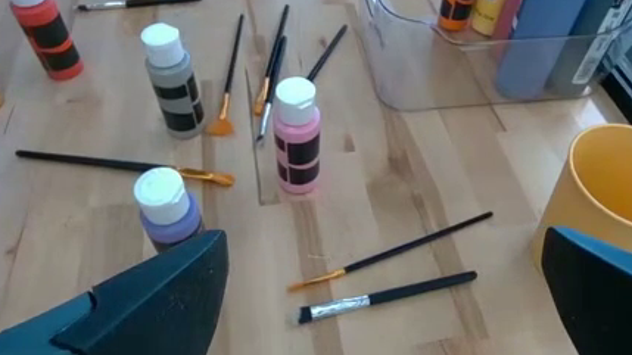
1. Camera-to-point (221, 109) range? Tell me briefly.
The camera sees point (221, 109) at a depth of 17.6 inches.
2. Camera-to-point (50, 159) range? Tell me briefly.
The camera sees point (50, 159) at a depth of 16.2 inches.
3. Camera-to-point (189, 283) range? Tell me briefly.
The camera sees point (189, 283) at a depth of 3.5 inches.
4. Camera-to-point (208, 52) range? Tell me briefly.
The camera sees point (208, 52) at a depth of 19.7 inches.
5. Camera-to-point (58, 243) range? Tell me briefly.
The camera sees point (58, 243) at a depth of 14.4 inches.
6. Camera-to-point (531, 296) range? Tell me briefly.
The camera sees point (531, 296) at a depth of 13.3 inches.
